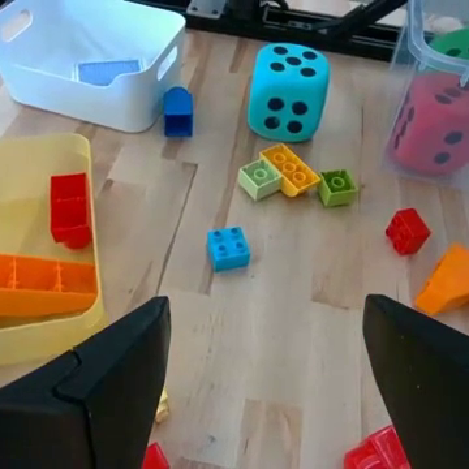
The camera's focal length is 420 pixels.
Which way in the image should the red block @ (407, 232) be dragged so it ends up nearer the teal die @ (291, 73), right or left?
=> Left
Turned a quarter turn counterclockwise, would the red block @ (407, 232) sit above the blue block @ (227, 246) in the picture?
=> Yes
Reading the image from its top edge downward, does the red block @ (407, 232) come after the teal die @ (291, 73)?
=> Yes
